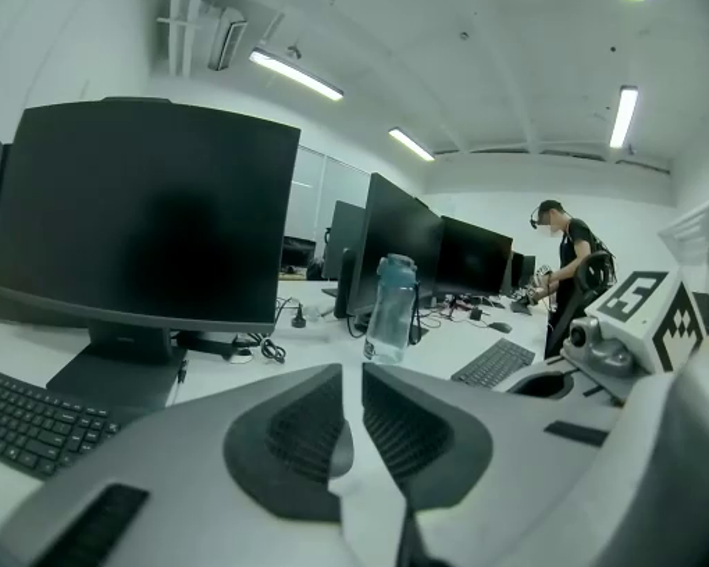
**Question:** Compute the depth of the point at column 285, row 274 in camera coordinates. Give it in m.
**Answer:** ~2.46 m

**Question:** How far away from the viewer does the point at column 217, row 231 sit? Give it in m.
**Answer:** ~0.25 m

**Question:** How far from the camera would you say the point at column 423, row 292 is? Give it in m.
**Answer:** ~0.80 m

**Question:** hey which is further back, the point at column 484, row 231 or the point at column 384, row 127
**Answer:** the point at column 384, row 127

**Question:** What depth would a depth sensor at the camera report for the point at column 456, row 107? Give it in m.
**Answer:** ~2.59 m

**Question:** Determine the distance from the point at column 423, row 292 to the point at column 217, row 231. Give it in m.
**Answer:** ~0.72 m

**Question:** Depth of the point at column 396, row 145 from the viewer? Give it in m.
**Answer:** ~3.74 m

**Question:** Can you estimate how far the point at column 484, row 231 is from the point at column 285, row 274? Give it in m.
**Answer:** ~2.12 m

